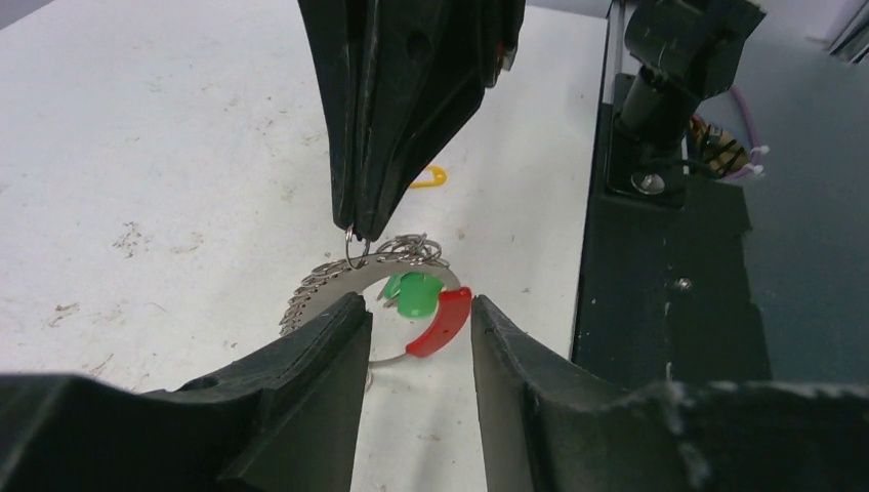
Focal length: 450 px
**Question:** Q: lateral offset of the black base plate @ column 667, row 309 from the end effector's fingertips. Give it in centimetres. No need to be exact.
**Answer:** 18 cm right, more or less.

**Question:** Camera distance of the green key @ column 415, row 293, in centimetres? No need to be exact.
**Answer:** Roughly 20 cm from the viewpoint.

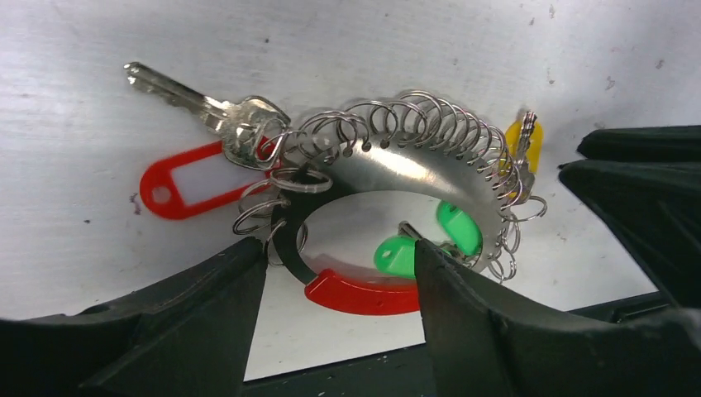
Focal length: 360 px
**Question:** Q: lateral offset of the green key heads from the end effector's fingertips. Give it in centimetres. No need to be exact.
**Answer:** 3 cm right, more or less.

**Question:** Camera distance of the green key heads, in centimetres? No need to be exact.
**Answer:** Roughly 18 cm from the viewpoint.

